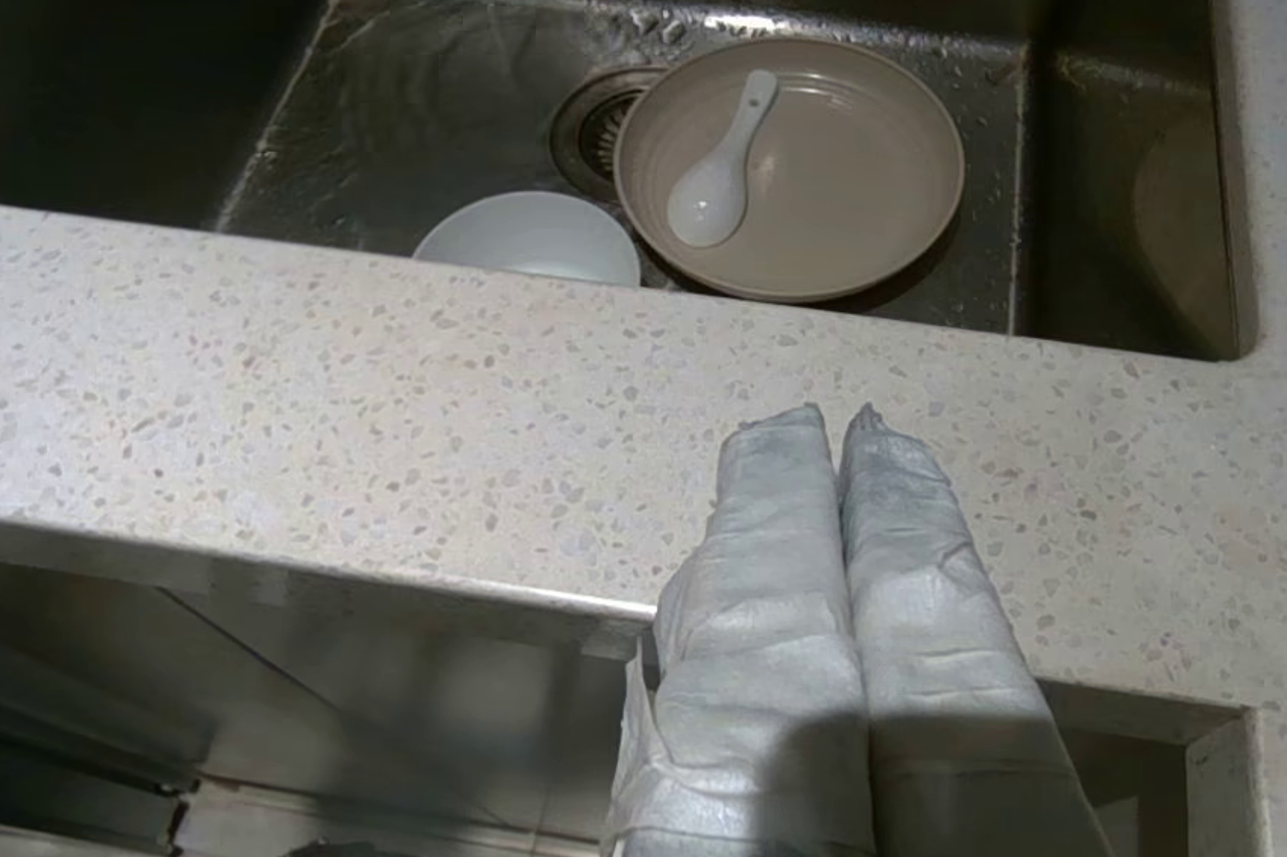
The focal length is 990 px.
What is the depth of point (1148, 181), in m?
0.411
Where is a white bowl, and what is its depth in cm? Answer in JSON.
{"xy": [524, 232], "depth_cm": 54.8}
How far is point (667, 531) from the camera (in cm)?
26.5
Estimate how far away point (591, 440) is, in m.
0.277
